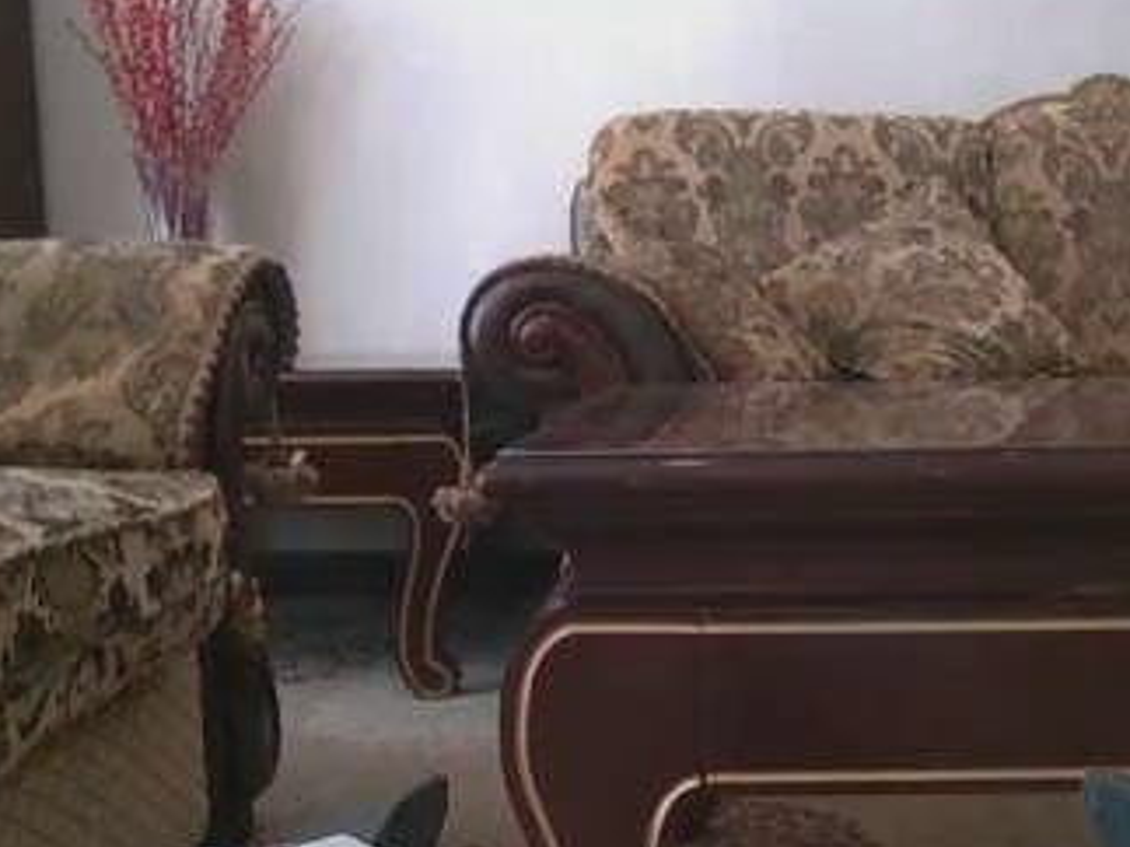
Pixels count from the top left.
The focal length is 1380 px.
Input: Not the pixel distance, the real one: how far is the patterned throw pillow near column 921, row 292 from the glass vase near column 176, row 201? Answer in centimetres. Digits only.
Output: 141.7
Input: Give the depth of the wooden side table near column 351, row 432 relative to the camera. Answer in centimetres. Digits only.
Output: 202.2
